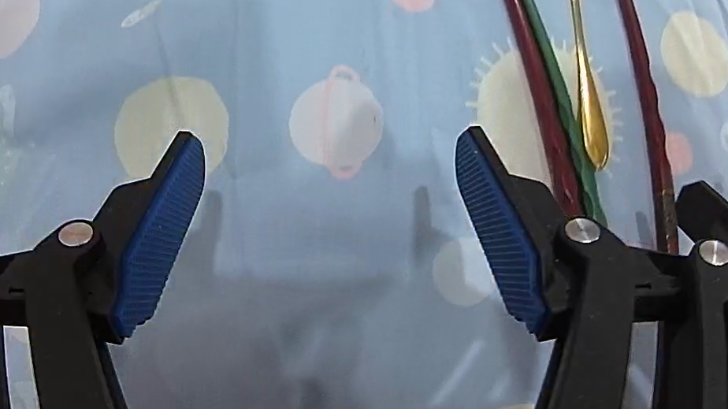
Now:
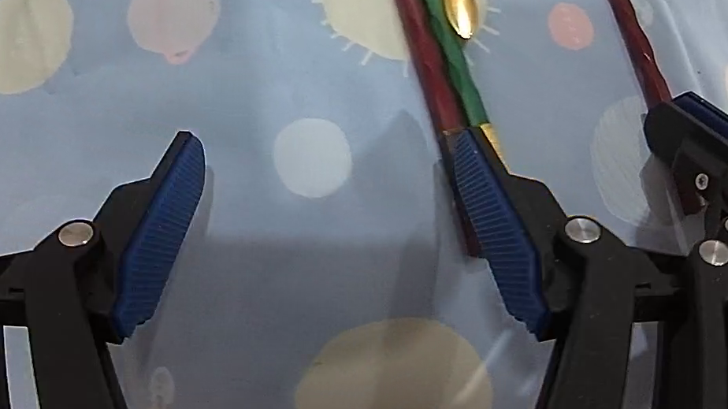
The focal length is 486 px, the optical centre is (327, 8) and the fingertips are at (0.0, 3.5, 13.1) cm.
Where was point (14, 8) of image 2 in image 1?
[159, 97]
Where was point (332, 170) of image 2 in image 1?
[482, 283]
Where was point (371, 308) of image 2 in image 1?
[506, 396]
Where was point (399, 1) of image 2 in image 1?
[544, 129]
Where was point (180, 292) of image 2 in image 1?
[339, 384]
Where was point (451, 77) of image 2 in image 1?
[584, 203]
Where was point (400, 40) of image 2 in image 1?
[544, 168]
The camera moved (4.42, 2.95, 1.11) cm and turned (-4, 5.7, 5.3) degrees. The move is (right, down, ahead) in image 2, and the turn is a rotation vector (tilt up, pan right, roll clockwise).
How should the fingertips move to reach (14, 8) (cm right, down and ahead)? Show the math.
Same point in image 1: (159, 97)
Lens distortion: too large to triangulate
Depth ≈ 16.6 cm
Right of the camera ≈ -12.6 cm
Down from the camera ≈ 0.0 cm
Offset = (right, down, depth) - fingertips = (-12.6, 0.0, 16.6) - (0.0, 3.5, 13.1) = (-12.6, -3.5, 3.5) cm
Is that point where the fingertips would close? no
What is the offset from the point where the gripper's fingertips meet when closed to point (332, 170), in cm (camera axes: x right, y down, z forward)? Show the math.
Same point in image 1: (482, 283)
Lens distortion: too large to triangulate
Depth ≈ 13.8 cm
Right of the camera ≈ 0.1 cm
Down from the camera ≈ 4.8 cm
Offset = (right, down, depth) - fingertips = (0.1, 4.8, 13.8) - (0.0, 3.5, 13.1) = (0.1, 1.3, 0.7) cm
Is that point where the fingertips would close? maybe
